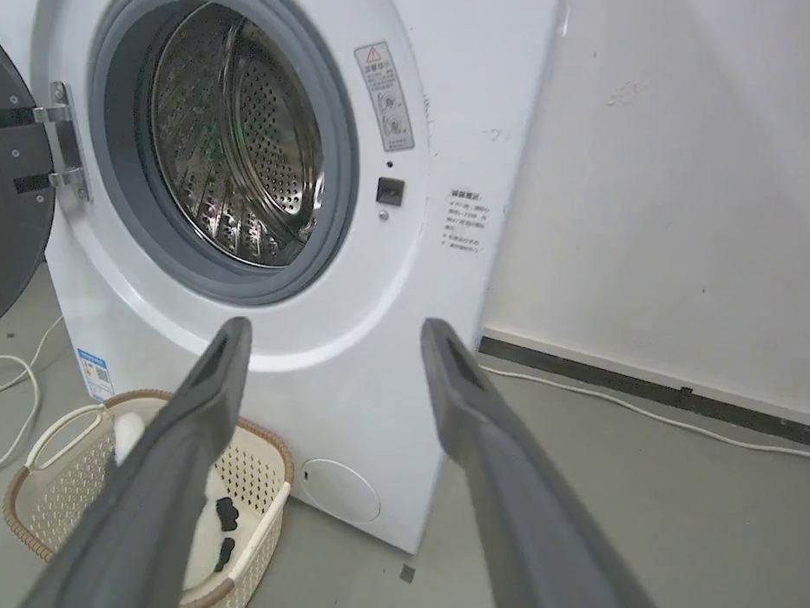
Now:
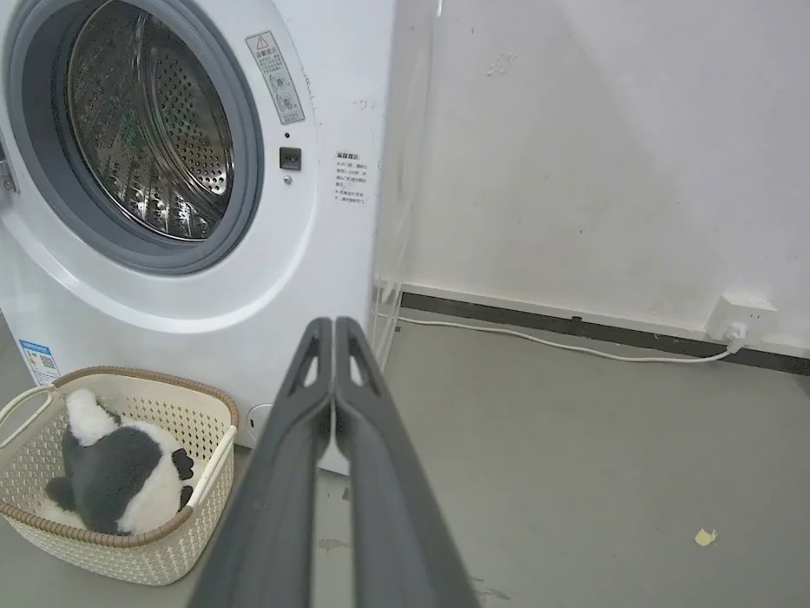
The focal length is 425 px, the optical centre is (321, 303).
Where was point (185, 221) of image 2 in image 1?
[255, 240]
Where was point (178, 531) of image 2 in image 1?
[214, 605]
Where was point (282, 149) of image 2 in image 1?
[382, 180]
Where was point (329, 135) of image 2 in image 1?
[445, 168]
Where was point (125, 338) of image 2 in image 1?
[181, 364]
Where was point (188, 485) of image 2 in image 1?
[230, 537]
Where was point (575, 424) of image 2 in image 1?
[681, 520]
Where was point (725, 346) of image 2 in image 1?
out of view
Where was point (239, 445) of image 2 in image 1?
[292, 498]
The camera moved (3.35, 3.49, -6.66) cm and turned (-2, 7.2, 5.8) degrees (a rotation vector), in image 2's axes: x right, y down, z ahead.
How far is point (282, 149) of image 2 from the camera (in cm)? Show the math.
Match in image 1: (382, 180)
Lens distortion: small
Corrected for the turn = (382, 180) rotated by (2, -7.2, -5.8) degrees = (315, 162)
Parallax in x = 315 - 282 = 33 px
Pixels from centre = 315 - 321 = -6 px
Depth = (focal length · move right - pixels from centre · move ahead) / parallax = (425 · 3.35 - (-6) · (-6.66)) / 33 = (1423.75 - 39.96) / 33 = 1383.79 / 33 = 41.9 cm
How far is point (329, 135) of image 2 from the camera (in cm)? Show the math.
Match in image 1: (445, 168)
Lens distortion: small
Corrected for the turn = (445, 168) rotated by (2, -7.2, -5.8) degrees = (375, 146)
Parallax in x = 375 - 329 = 46 px
Pixels from centre = 375 - 321 = 54 px
Depth = (focal length · move right - pixels from centre · move ahead) / parallax = (425 · 3.35 - 54 · (-6.66)) / 46 = (1423.75 - (-359.64)) / 46 = 1783.39 / 46 = 38.8 cm
